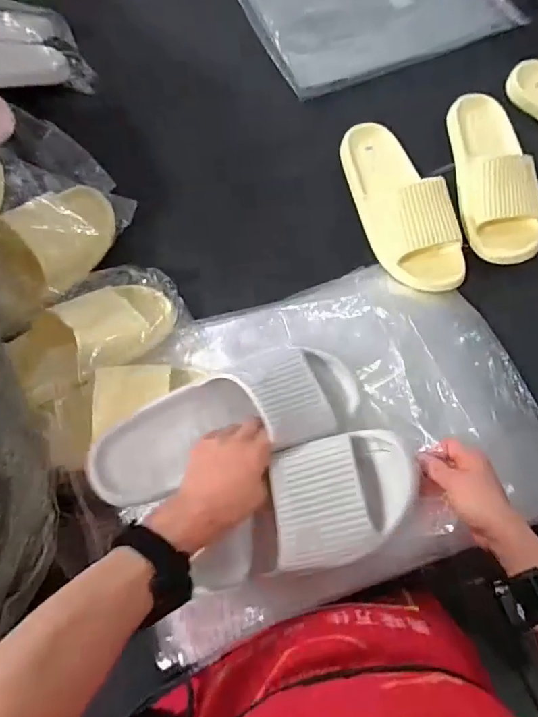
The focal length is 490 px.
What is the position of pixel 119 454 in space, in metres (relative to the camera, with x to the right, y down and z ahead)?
(-0.142, 0.092, 0.486)

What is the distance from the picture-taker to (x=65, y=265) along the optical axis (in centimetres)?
59.7

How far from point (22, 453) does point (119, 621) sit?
0.736 feet

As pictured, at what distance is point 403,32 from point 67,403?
743mm

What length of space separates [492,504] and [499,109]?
1.841 feet

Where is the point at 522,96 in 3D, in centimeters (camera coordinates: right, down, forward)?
(38.1, -39.4, 69.0)

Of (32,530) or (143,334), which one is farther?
(143,334)

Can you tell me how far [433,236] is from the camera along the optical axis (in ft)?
1.941

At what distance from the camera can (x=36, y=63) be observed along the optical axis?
665 mm

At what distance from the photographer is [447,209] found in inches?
23.17

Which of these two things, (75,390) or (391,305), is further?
(391,305)

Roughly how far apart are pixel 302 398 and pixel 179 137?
0.500 m

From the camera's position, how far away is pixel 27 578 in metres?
0.468

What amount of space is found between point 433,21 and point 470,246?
1.349 ft

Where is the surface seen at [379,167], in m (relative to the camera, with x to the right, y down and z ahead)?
(0.158, -0.273, 0.676)

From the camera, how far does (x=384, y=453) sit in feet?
1.617

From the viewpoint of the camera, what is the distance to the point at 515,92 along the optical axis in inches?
27.27

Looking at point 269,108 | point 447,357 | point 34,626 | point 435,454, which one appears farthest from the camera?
point 269,108

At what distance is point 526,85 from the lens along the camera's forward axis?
694 millimetres

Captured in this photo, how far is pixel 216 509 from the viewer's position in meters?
0.417

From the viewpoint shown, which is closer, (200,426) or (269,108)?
(200,426)

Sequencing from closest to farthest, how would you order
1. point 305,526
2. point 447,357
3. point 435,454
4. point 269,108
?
point 305,526 → point 435,454 → point 447,357 → point 269,108

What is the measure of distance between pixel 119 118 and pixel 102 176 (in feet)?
0.460
